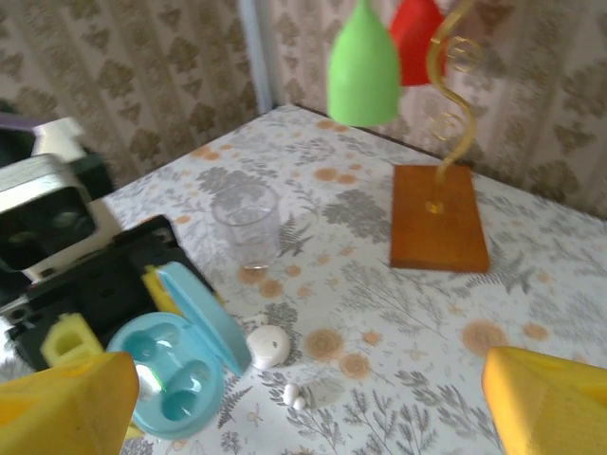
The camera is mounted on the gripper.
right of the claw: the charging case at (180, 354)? no
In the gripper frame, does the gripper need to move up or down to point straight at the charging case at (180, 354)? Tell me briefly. Shift down.
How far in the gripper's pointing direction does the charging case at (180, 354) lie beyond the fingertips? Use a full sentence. The gripper's remaining advance to be level with the charging case at (180, 354) is 2.2 inches.
